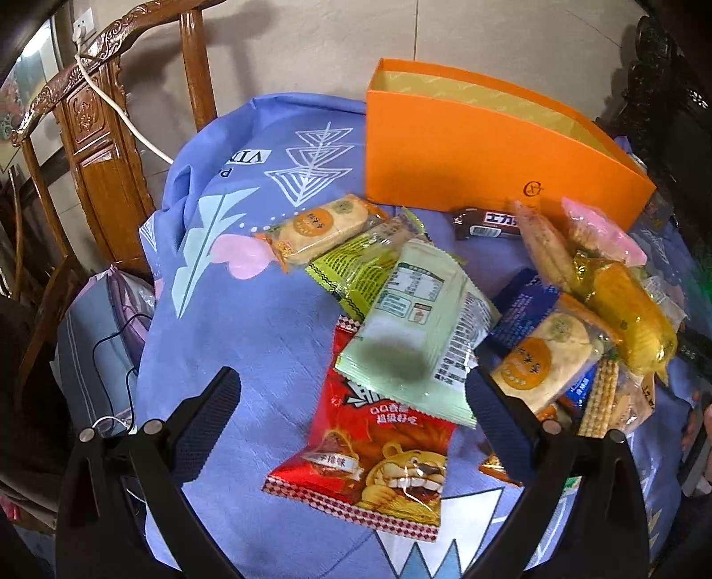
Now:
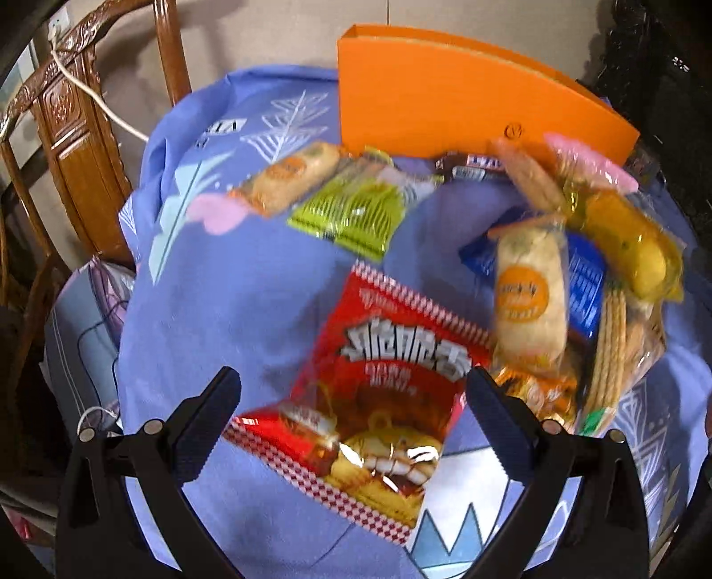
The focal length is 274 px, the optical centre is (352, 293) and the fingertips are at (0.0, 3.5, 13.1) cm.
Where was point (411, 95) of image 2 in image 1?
[437, 153]
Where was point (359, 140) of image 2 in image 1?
[382, 192]
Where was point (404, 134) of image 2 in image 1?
[426, 188]
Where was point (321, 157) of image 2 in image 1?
[349, 214]
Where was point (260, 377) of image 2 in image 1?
[283, 425]
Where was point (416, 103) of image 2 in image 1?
[441, 161]
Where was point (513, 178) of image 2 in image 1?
[527, 244]
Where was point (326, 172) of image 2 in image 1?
[352, 230]
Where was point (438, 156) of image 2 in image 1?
[457, 212]
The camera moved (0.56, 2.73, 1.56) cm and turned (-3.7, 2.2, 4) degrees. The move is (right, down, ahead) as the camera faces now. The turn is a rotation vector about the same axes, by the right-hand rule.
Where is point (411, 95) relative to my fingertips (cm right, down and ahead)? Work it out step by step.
Match in image 1: (437, 153)
Lens distortion: too large to triangulate
Depth: about 17.8 cm
Right of the camera: about 4.8 cm
Down from the camera: about -16.2 cm
From the fingertips = (right, down, depth) - fingertips = (4.8, -16.2, 17.8) - (0.0, 3.5, 13.1) = (4.8, -19.7, 4.7) cm
Between the fingers? no
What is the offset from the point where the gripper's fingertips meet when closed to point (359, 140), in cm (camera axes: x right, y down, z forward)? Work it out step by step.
Match in image 1: (382, 192)
Lens distortion: too large to triangulate
Depth: about 22.3 cm
Right of the camera: about 0.6 cm
Down from the camera: about -13.9 cm
From the fingertips = (right, down, depth) - fingertips = (0.6, -13.9, 22.3) - (0.0, 3.5, 13.1) = (0.6, -17.4, 9.2) cm
Between the fingers? no
